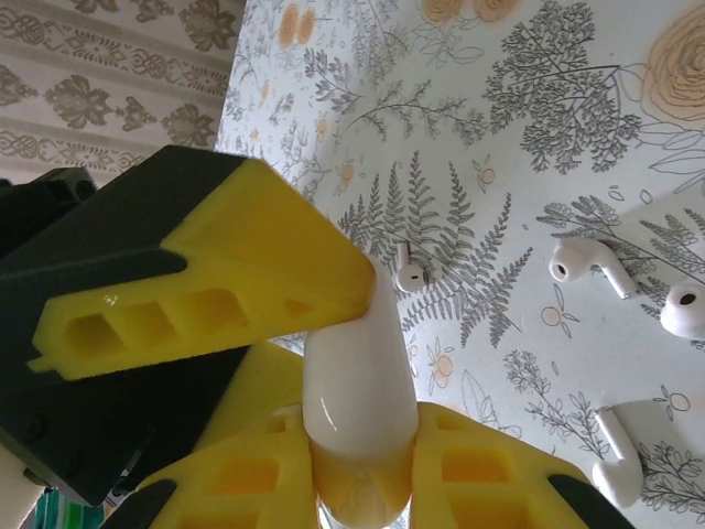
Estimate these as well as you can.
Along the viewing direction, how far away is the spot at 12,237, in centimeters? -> The camera is 9.6cm from the spot at 12,237.
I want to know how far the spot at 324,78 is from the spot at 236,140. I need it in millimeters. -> roughly 203mm
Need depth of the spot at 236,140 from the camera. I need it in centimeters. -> The camera is 51.2cm from the spot at 236,140.
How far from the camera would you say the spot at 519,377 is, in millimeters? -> I'd say 192mm.
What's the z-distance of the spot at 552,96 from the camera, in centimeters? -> Roughly 18.5cm from the viewpoint.
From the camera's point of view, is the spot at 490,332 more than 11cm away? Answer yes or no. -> Yes
